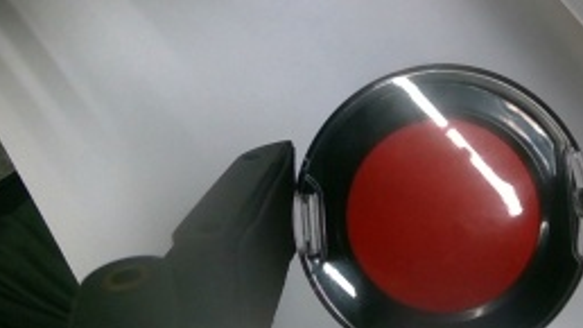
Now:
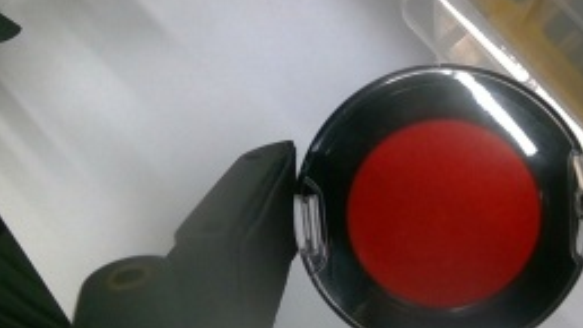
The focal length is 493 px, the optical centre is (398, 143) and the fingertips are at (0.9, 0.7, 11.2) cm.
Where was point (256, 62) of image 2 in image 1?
[311, 21]
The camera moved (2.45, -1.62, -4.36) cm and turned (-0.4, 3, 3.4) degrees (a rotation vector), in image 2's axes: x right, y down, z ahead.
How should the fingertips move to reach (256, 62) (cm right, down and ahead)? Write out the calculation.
Match in image 1: (311, 21)
Lens distortion: small
Without the rotation = (311, 21) rotated by (0.4, -3, -3.4) degrees = (277, 22)
Disparity in y = 22 − 62 = -40 px
Pixels from centre = 22 − 143 = -121 px
Depth = (focal length × move down − pixels from centre × move ahead) ÷ disparity = (493 × (-1.62) − (-121) × (-4.36)) ÷ (-40) = (-798.66 − 527.56) ÷ (-40) = -1326.22 ÷ (-40) = 33.2 cm
Right of the camera = (x − centre x) × depth ÷ focal length = (256 − 398) × 33.2 ÷ 493 = -9.6 cm
Down from the camera = (y − centre y) × depth ÷ focal length = (62 − 143) × 33.2 ÷ 493 = -5.5 cm
Offset = (right, down, depth) − fingertips = (-9.6, -5.5, 33.2) − (0.9, 0.7, 11.2) = (-10.5, -6.2, 22.0) cm
Would closing now pinch that exact spot? no
